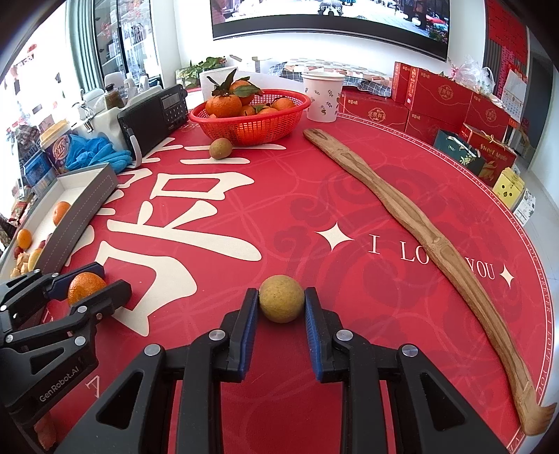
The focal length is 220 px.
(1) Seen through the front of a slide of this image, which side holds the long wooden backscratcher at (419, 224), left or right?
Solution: right
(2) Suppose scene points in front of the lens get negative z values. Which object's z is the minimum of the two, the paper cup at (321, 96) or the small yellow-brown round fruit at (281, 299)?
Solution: the paper cup
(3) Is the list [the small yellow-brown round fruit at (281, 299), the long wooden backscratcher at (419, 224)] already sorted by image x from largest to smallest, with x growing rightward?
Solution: no
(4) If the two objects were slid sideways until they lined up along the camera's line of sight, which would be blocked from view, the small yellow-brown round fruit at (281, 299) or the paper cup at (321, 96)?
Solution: the paper cup
